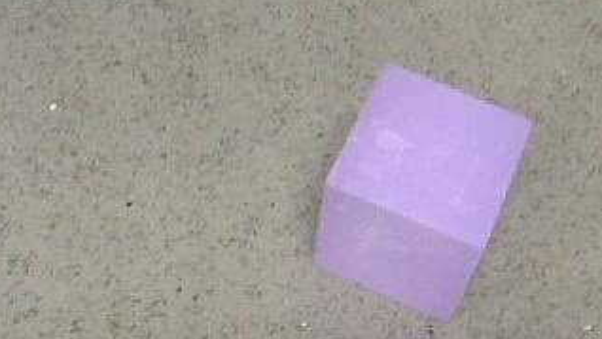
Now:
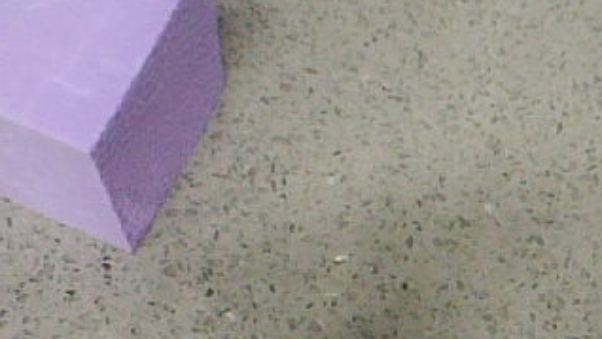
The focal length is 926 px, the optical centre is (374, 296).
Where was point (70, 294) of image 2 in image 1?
out of view
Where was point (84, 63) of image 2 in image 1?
[470, 192]
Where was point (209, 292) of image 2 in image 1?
out of view
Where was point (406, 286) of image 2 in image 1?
out of view
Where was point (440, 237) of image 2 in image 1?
out of view
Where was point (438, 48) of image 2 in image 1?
out of view
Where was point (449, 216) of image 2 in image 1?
out of view
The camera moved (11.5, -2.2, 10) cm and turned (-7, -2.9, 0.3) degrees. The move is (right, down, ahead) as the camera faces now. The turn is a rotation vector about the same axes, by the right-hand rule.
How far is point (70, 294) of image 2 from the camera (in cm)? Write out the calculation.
In image 1: out of view, so can't triangulate
Depth by eye ≈ 25.5 cm
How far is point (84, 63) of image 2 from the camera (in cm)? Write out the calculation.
In image 1: (470, 192)
Lens distortion: small
Without the rotation = (470, 192) rotated by (7, 2.9, -0.3) degrees = (519, 73)
Shift in x = 519 - 84 = 435 px
Pixels from centre = 519 - 374 = 145 px
Depth = (focal length × move right - pixels from centre × move ahead) / shift = (926 × 11.5 - 145 × 10) / 435 = (10649 - 1450) / 435 = 9199 / 435 = 21.1 cm
